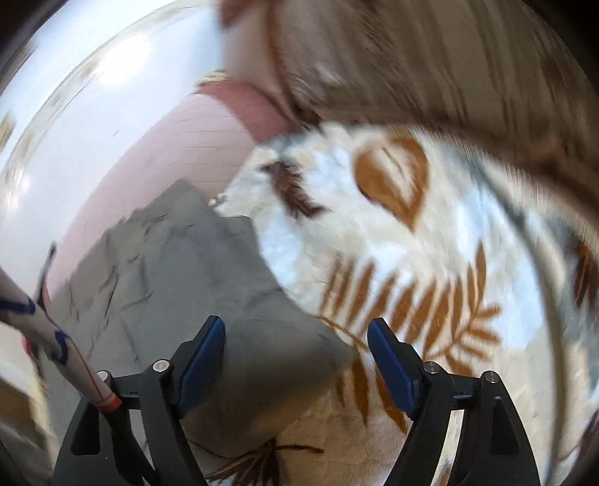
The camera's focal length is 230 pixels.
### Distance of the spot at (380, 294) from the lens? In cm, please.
Approximately 16 cm

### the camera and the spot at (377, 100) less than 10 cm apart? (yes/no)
No

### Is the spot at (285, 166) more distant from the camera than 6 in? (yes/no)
Yes

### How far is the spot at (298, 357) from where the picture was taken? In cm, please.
Approximately 10 cm

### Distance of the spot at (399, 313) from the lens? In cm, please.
Approximately 15 cm

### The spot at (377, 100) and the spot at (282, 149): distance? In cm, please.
Approximately 19 cm

